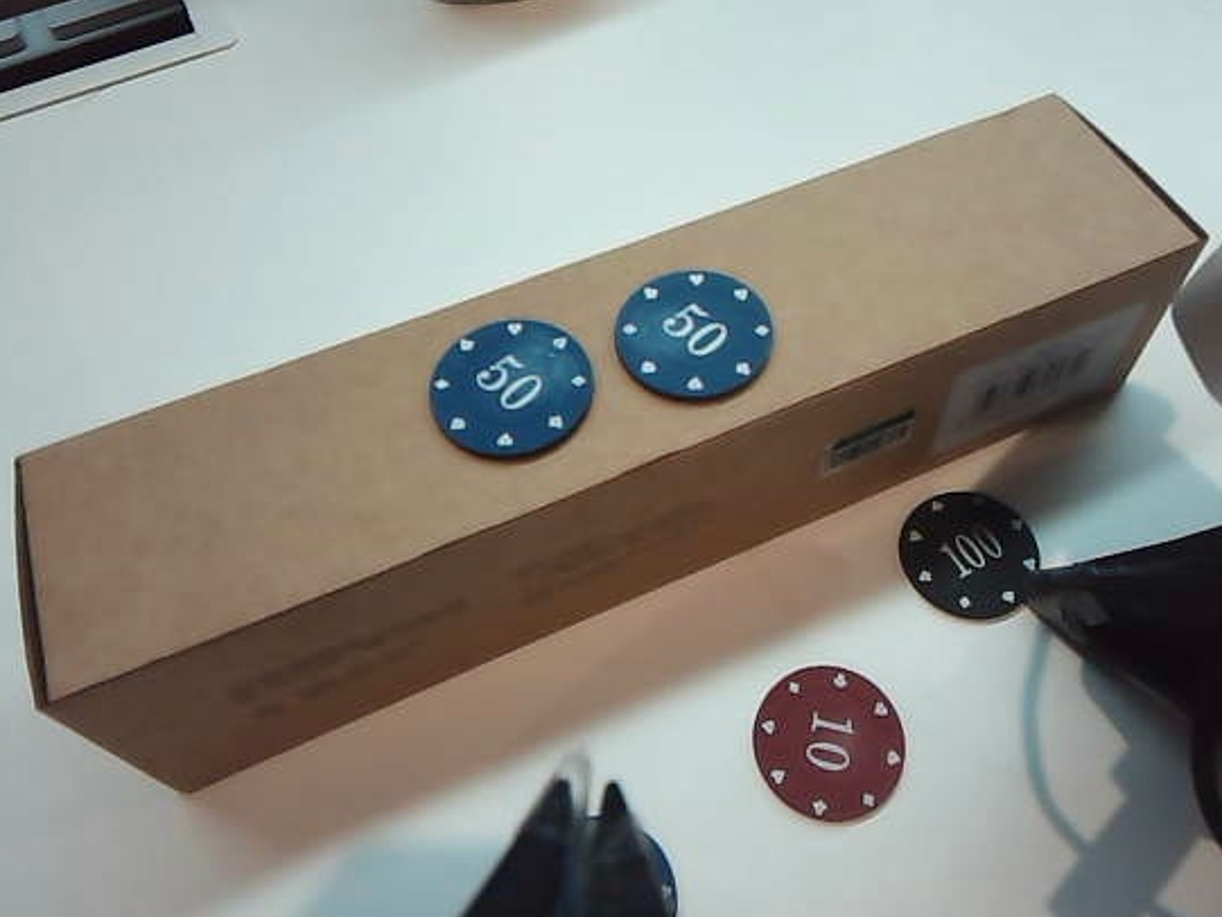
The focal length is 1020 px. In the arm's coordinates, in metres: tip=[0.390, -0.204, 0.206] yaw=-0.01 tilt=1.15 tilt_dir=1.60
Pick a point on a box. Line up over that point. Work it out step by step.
Box: at (620, 437)
Spot straight below the gripper: below the image
Gap right in the image ≈ -0.013 m
Gap up in the image ≈ 0.111 m
Image right, in the arm's axes = (cos(yaw), sin(yaw)) = (cos(-0.01), sin(-0.01)) = (1.000, -0.010)
Image up, in the arm's axes = (-sin(yaw), cos(yaw)) = (0.010, 1.000)
Move = gap right * image right + gap up * image up = -0.013 * (1.000, -0.010) + 0.111 * (0.010, 1.000) = (-0.012, 0.111) m
Goal = tip + move = (0.390, -0.204) + (-0.012, 0.111) = (0.378, -0.093) m
Distance to move = sqrt((-0.012)^2 + 0.111^2) = 0.112 m
Lined up before moving (within 0.02 m)? 0.112 >= 0.02, so no
